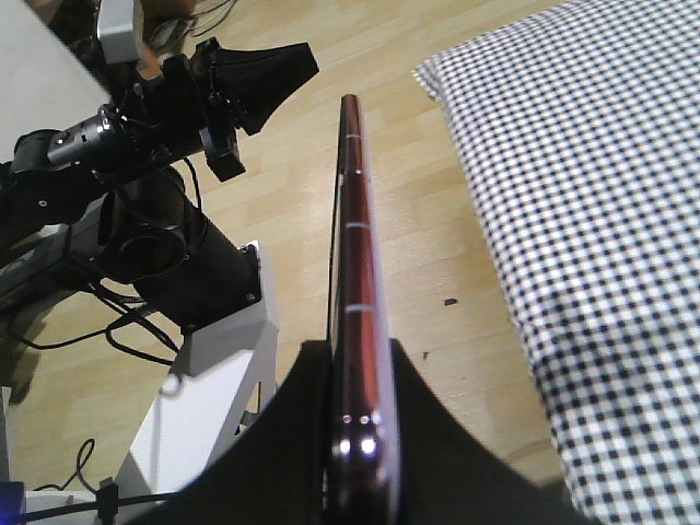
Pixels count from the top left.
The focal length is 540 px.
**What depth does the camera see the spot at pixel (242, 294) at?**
55.6 cm

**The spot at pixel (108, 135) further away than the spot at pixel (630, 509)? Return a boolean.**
false

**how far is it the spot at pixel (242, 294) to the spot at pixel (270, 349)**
6.3 cm

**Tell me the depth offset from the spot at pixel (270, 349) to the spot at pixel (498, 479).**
-48.9 cm

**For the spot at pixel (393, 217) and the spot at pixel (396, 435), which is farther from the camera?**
the spot at pixel (393, 217)

